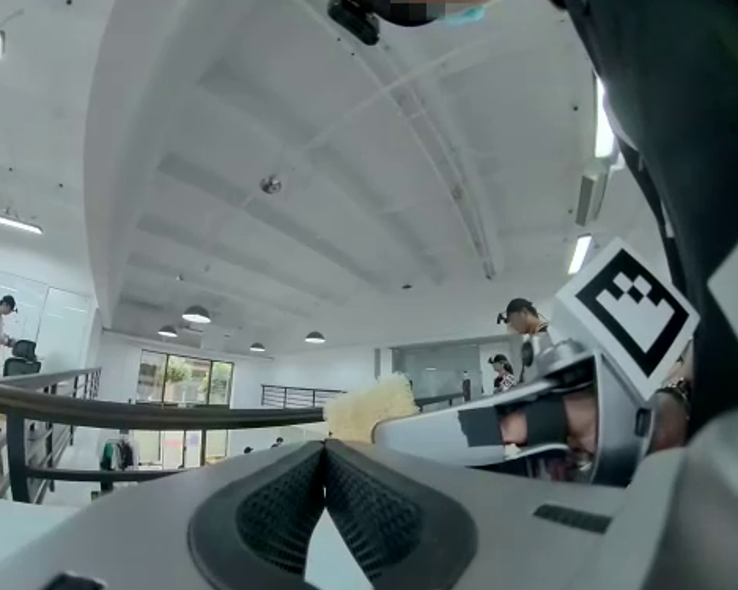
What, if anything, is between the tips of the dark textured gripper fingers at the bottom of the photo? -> Nothing that can be seen
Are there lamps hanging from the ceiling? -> Yes, several dome-shaped ones
I want to know how far the point at (271, 353) is from the camera. Use feet. -> 20 feet
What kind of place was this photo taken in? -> It was taken in a large indoor room with white walls, a high white ceiling and dark railings.
